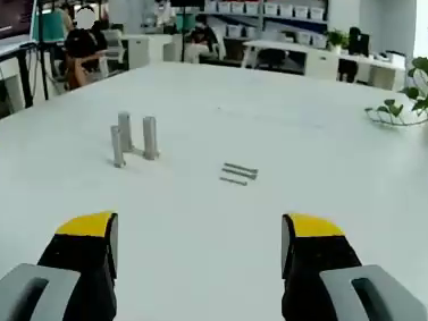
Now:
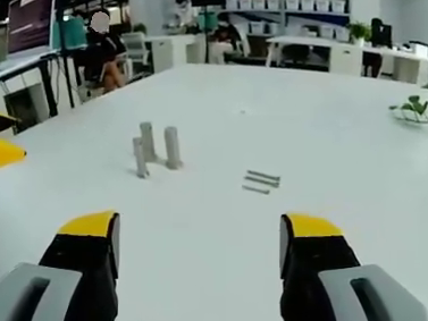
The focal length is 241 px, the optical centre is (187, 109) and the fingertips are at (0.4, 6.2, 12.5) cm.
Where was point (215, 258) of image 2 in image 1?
[196, 247]
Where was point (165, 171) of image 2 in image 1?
[142, 162]
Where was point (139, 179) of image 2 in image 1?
[116, 169]
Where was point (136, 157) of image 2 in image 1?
[114, 146]
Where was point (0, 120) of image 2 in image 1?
out of view
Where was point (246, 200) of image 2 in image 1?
[224, 192]
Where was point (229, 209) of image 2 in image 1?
[208, 199]
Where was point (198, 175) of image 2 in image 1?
[175, 166]
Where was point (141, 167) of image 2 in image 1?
[118, 157]
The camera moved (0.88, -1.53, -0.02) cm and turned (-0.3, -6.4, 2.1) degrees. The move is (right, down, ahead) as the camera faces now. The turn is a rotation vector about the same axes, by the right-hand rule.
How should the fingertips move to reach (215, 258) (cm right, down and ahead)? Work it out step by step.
Same point in image 1: (196, 247)
Lens distortion: too large to triangulate
Depth: about 20.6 cm
Right of the camera: about 2.7 cm
Down from the camera: about 14.8 cm
Offset = (right, down, depth) - fingertips = (2.7, 14.8, 20.6) - (0.4, 6.2, 12.5) = (2.3, 8.6, 8.1) cm
Would closing now pinch that exact spot? no
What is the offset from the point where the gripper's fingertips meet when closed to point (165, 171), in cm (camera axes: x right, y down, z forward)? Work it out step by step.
Same point in image 1: (142, 162)
Lens distortion: small
Without the rotation = (142, 162) rotated by (0.3, 6.4, -2.1) degrees = (171, 161)
Parallax in y = 161 - 171 = -10 px
Pixels from centre = 161 - 109 = 52 px
Depth = (focal length * move down - pixels from centre * move ahead) / parallax = (241 * (-1.53) - 52 * (-0.02)) / (-10) = (-368.73 - (-1.04)) / (-10) = -367.69 / (-10) = 36.8 cm
Right of the camera: about -3.5 cm
Down from the camera: about 9.8 cm
Offset = (right, down, depth) - fingertips = (-3.5, 9.8, 36.8) - (0.4, 6.2, 12.5) = (-3.9, 3.6, 24.3) cm
Would closing now pinch that exact spot? no
